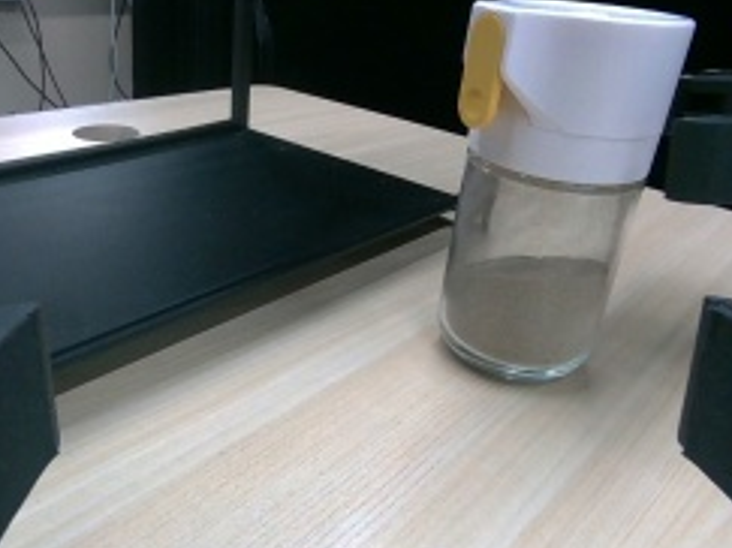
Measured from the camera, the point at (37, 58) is 1494 millimetres away.
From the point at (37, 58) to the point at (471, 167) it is 1588 millimetres.
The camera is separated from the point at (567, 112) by 189 millimetres.
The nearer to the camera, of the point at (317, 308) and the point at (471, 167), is the point at (471, 167).
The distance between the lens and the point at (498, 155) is 206 millimetres.
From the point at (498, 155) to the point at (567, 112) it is 25 millimetres.
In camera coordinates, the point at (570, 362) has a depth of 239 millimetres.
